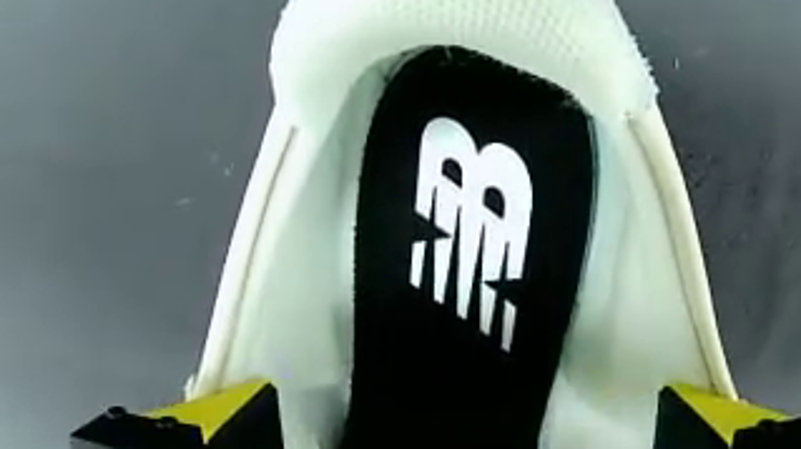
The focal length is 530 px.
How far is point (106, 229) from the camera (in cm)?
17.7
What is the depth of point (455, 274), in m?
0.132
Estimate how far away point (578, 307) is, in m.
0.129
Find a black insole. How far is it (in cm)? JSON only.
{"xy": [473, 214], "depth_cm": 12.8}
